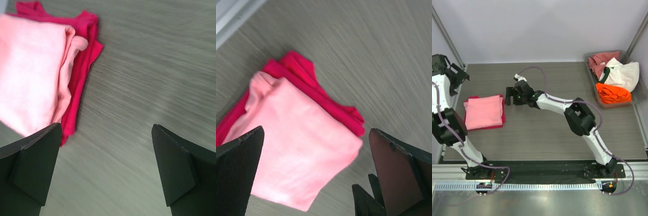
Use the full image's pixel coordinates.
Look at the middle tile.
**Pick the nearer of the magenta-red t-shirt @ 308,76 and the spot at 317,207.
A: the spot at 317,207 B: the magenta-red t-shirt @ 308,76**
B

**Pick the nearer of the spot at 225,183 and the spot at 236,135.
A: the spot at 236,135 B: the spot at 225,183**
B

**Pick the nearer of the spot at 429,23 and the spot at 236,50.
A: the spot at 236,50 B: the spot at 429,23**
A

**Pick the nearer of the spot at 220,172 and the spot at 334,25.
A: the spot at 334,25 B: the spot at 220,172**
B

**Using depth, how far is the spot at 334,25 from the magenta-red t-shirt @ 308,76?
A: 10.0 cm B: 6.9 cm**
A

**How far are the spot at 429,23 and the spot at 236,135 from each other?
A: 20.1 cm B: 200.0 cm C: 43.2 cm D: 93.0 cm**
C

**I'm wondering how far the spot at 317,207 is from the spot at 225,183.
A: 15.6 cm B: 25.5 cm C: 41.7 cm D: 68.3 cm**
C

